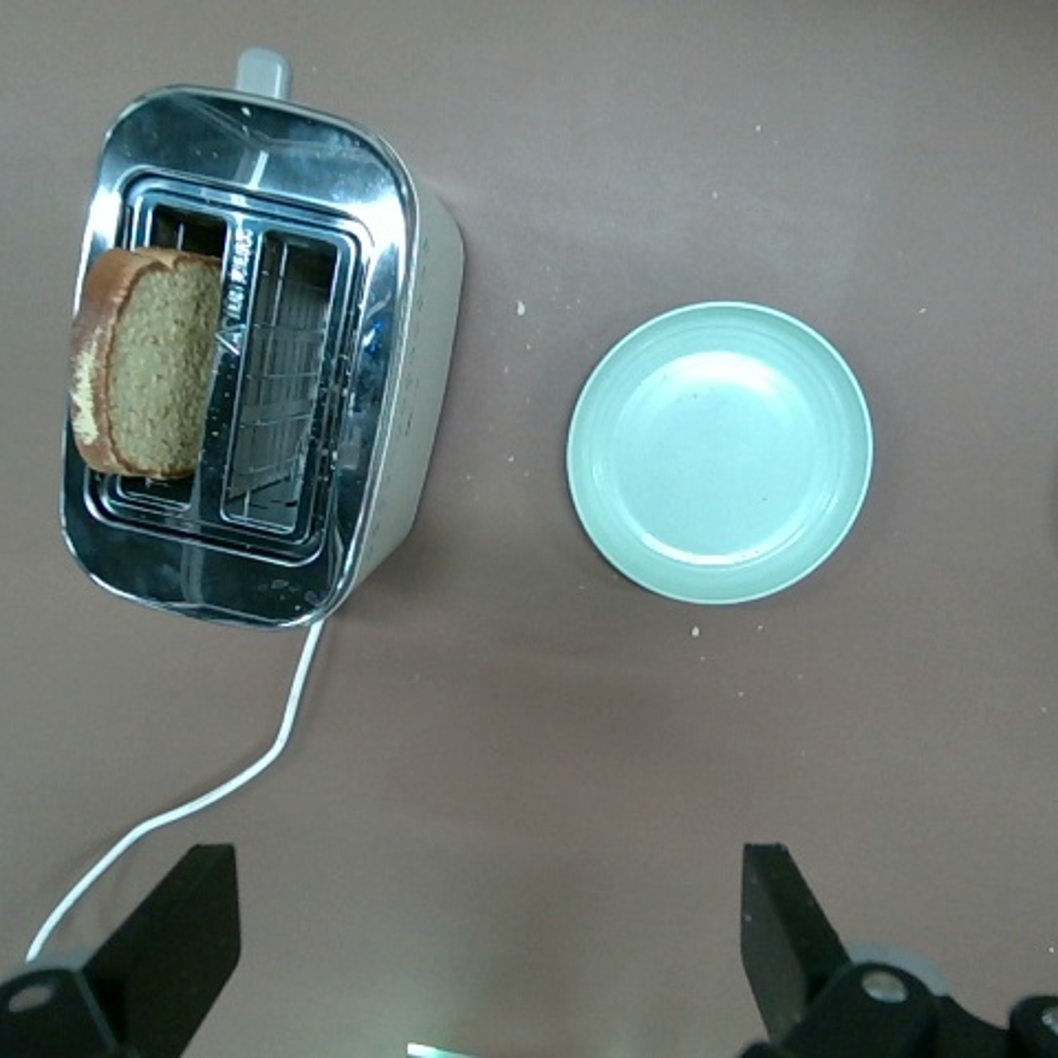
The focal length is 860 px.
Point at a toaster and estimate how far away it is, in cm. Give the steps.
Pixel: (400, 329)
Edge pixels: (212, 621), (298, 105)
Span in the image = √((298 − 212)² + (621 − 105)²) = 523 px
Actual span ≈ 24.4 cm
Distance from the camera = focal length × actual span ÷ span in the image = 860 × 24.4 ÷ 523 = 40.1 cm
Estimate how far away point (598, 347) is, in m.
0.568
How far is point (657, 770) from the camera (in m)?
0.629
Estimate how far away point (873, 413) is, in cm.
57.2
